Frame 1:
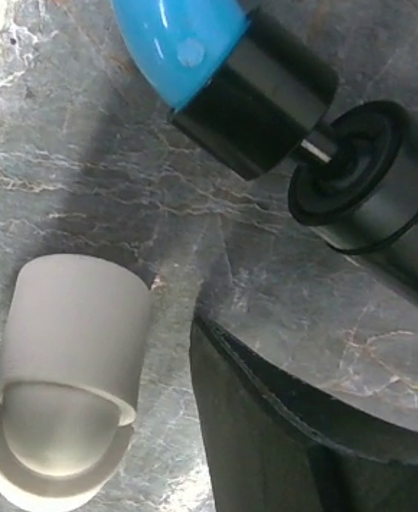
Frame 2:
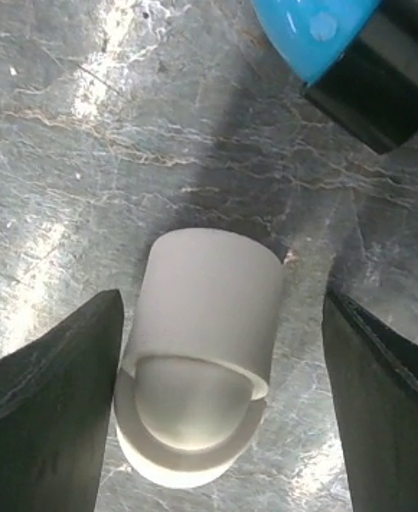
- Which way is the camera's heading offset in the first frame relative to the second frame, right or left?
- right
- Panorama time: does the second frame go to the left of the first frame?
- yes
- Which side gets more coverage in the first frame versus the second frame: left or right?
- right
